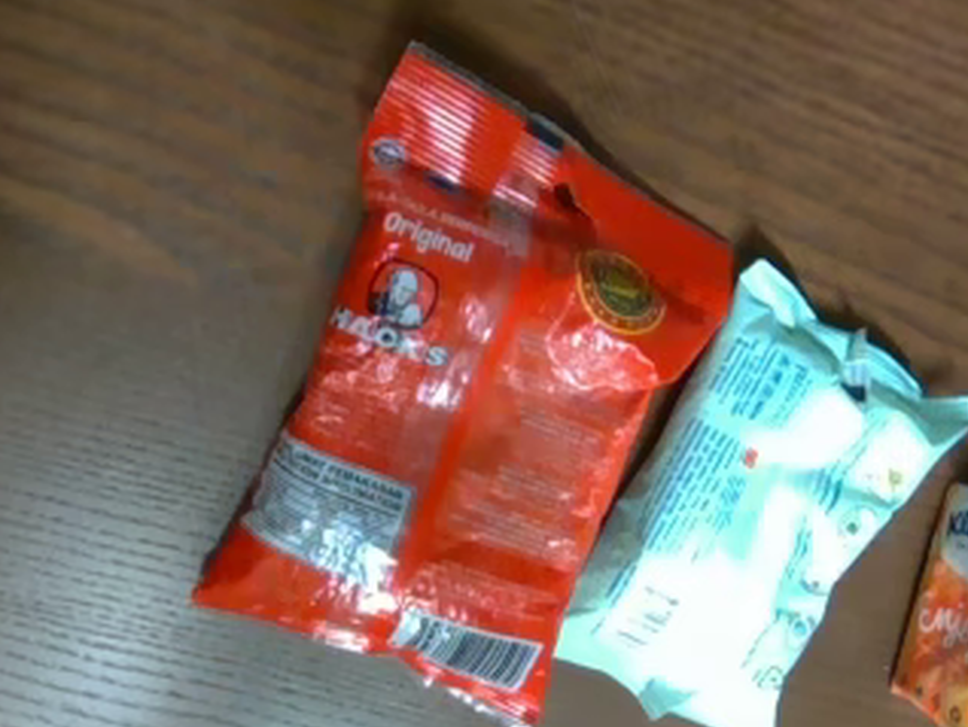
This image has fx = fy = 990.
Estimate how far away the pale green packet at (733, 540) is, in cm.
29.7
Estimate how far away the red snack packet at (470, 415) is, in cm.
27.4
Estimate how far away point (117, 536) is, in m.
0.301
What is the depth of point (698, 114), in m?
0.286
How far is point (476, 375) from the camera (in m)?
0.265
